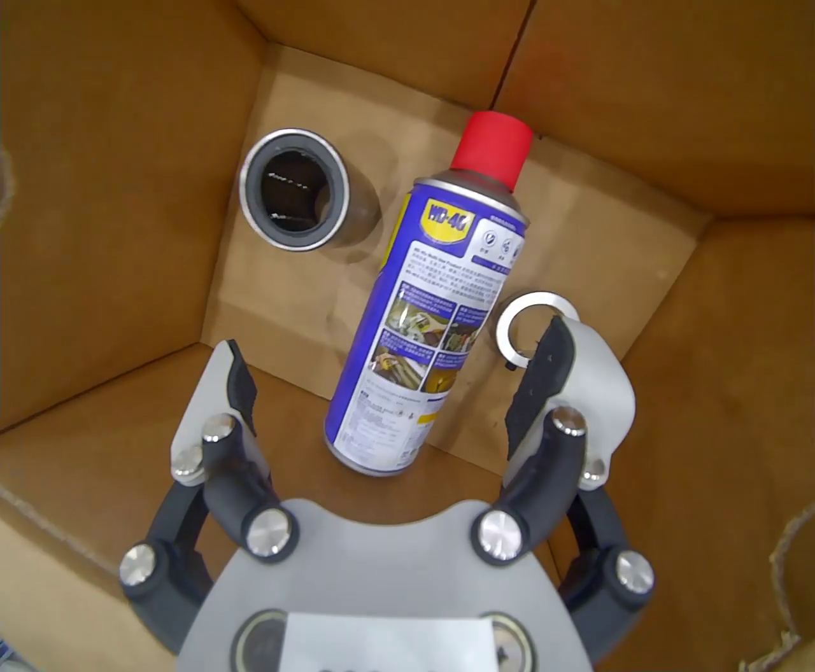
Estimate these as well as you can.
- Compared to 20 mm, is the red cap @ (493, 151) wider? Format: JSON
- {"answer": true}
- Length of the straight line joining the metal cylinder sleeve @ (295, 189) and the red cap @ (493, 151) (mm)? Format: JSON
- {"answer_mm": 99}
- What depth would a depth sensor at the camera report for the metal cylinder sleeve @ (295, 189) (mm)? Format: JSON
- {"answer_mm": 155}
